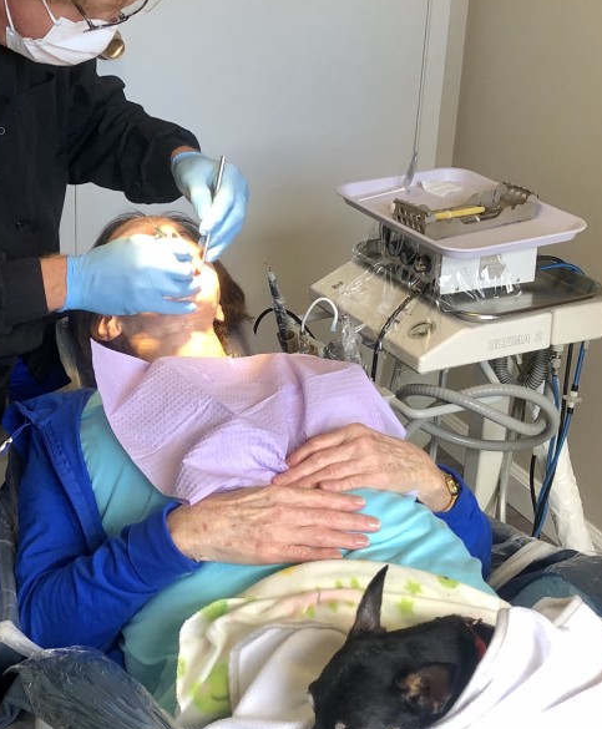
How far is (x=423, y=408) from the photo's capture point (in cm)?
195

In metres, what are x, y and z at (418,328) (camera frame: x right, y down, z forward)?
(0.19, -0.06, 1.80)

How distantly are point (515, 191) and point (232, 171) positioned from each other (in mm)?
595

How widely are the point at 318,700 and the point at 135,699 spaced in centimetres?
18

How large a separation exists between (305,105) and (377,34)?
243 mm

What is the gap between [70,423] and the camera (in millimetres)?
1382

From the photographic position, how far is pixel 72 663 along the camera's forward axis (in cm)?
110

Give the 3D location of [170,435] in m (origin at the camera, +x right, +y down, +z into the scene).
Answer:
(-0.16, 0.09, 1.35)

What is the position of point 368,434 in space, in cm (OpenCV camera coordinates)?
(9, 9, 139)

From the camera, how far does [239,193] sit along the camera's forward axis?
159cm

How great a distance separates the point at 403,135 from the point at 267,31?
47 centimetres

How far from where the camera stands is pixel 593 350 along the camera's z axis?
2.46 meters

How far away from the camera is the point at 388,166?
112 inches

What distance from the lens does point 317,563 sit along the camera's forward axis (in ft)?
4.02

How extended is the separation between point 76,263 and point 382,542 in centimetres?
51

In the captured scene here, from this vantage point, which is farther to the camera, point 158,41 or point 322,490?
point 158,41

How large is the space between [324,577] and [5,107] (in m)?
0.78

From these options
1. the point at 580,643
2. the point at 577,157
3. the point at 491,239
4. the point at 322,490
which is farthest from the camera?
the point at 577,157

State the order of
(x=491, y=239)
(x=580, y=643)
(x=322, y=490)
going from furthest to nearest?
1. (x=491, y=239)
2. (x=322, y=490)
3. (x=580, y=643)

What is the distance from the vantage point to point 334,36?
2650 millimetres

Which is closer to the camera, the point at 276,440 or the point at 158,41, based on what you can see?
the point at 276,440

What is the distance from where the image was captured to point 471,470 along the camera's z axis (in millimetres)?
1941

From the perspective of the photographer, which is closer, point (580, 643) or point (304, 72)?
point (580, 643)
